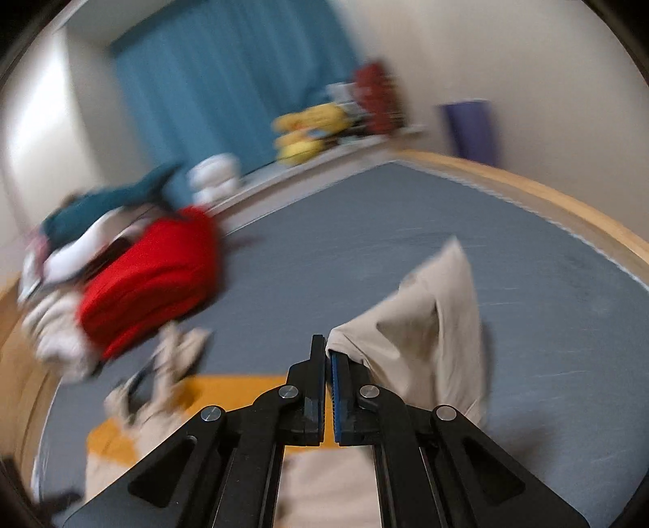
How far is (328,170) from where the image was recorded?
1.022 m

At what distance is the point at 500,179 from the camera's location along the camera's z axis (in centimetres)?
50.6

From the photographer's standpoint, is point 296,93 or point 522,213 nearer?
point 522,213

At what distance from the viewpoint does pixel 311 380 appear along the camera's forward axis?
0.087 metres

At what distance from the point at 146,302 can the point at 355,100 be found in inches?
46.94

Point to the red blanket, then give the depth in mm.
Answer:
(149, 280), 529 mm

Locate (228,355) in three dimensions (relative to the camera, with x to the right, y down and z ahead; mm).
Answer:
(-194, 161, 454)

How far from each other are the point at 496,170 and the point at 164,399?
3.119ft

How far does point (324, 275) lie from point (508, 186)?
0.510 meters

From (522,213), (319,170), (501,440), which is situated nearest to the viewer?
(501,440)

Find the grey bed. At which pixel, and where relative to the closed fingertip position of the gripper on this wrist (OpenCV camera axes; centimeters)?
(527,324), offset (28.4, 3.4, 13.6)

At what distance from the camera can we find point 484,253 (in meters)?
0.409

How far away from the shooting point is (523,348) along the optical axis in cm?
24.3

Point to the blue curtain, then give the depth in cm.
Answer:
[227, 81], 118.3 cm

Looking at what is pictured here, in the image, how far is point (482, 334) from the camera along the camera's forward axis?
0.294 meters

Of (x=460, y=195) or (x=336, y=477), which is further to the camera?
(x=460, y=195)

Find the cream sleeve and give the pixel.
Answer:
(434,321)

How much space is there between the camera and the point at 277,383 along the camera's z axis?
0.359 m

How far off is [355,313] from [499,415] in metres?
0.287

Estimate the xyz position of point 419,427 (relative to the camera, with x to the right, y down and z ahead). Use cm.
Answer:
(2.8, 4.6, 6.2)

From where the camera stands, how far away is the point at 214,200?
1010mm
